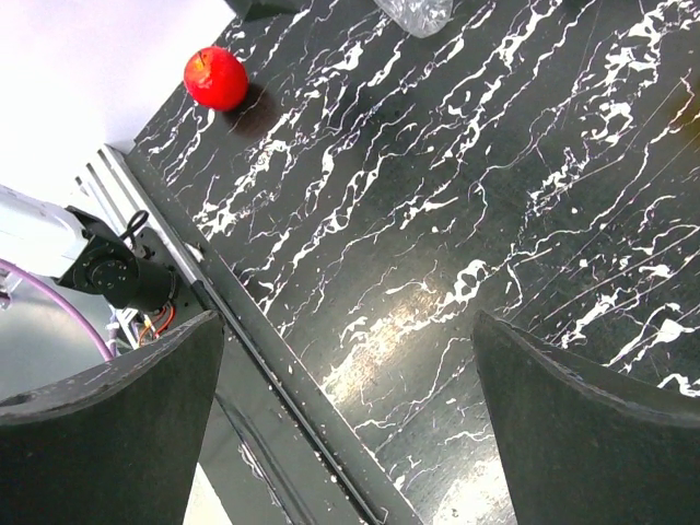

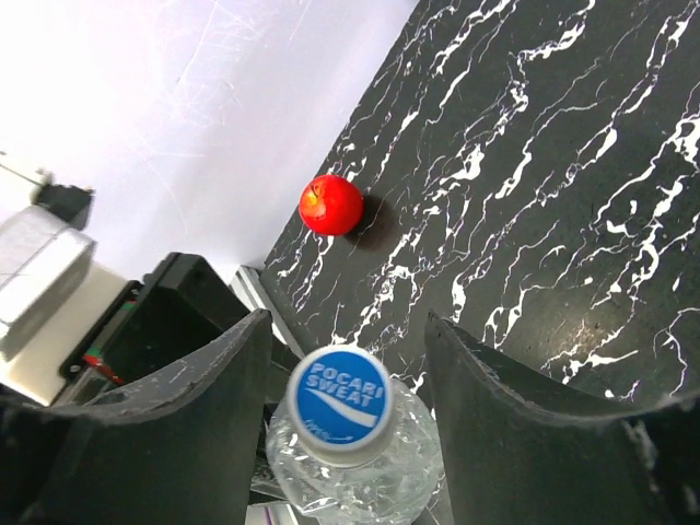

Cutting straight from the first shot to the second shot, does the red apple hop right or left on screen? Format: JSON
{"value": "right"}
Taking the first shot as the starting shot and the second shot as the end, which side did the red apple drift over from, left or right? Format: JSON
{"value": "left"}
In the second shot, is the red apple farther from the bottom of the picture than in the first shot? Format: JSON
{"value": "no"}
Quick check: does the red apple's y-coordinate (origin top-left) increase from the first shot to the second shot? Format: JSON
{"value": "yes"}
